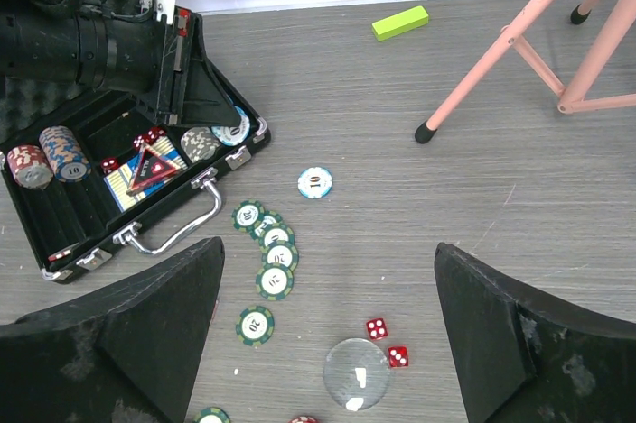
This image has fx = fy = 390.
Operator: depth of the red die @ [375, 326]
Measure in meters. Format: JSON
Robot: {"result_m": 0.376}
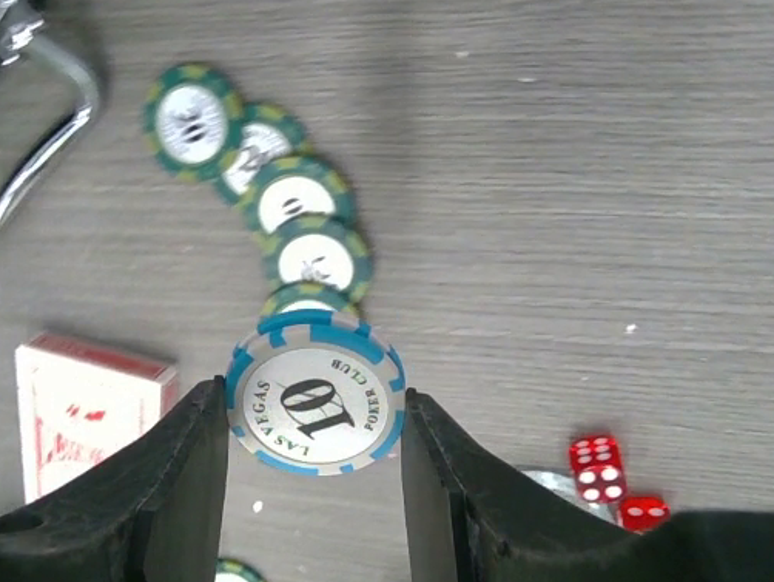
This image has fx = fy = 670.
Operator: depth of the red die @ [595, 451]
Measure in meters. Format: JSON
Robot: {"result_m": 0.244}
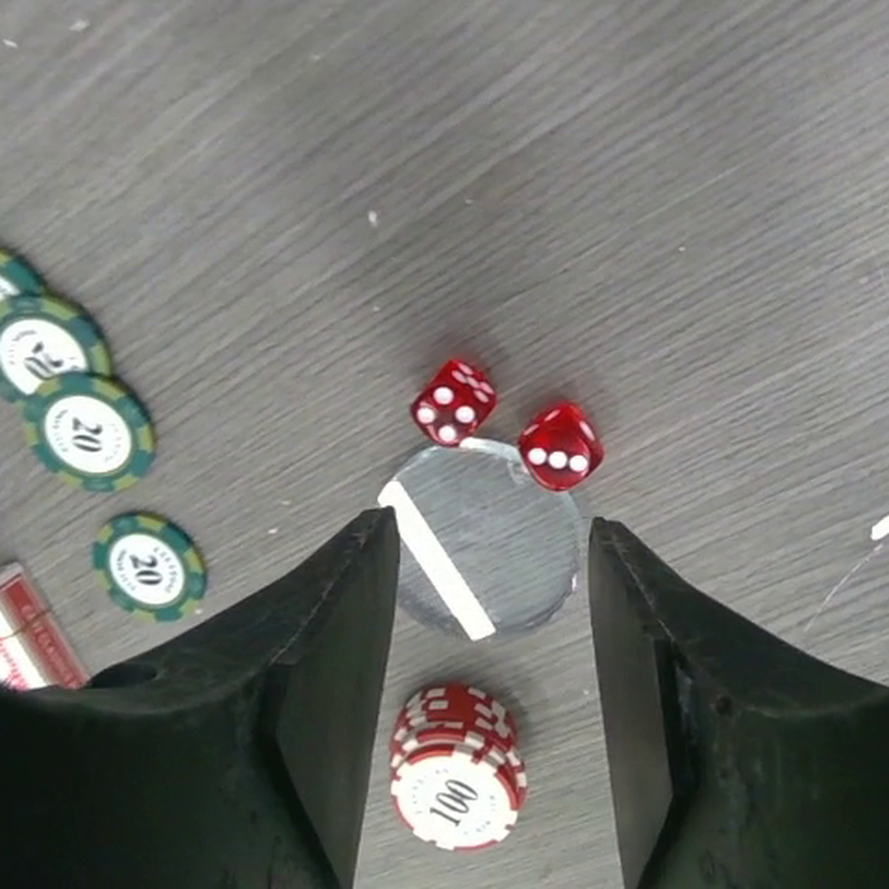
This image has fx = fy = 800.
Operator: depth of the red die @ [556, 443]
Measure in meters. Format: JSON
Robot: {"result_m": 0.210}
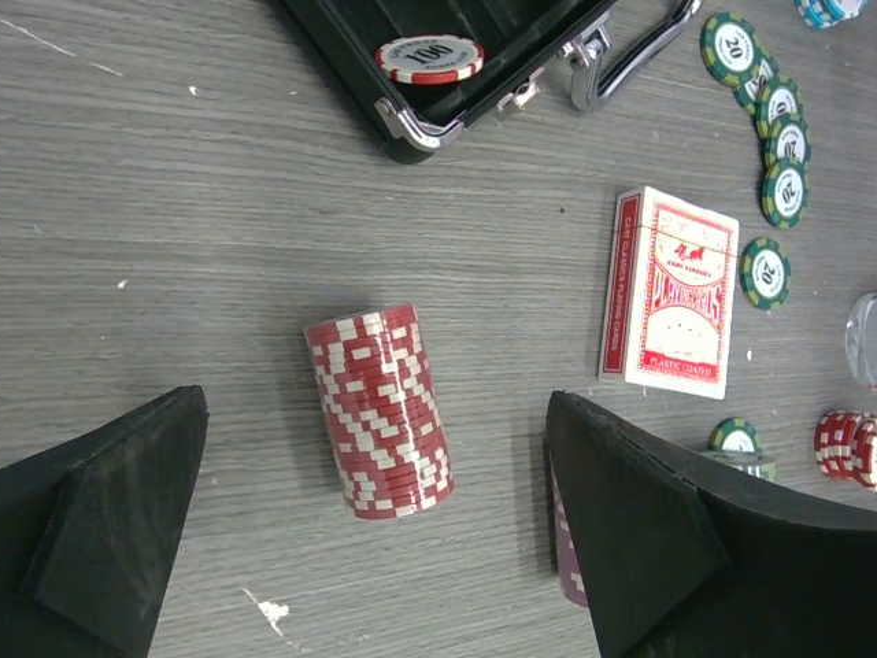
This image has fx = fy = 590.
Operator: depth of the red chip roll @ [366, 350]
Measure in meters. Format: JSON
Robot: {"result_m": 0.191}
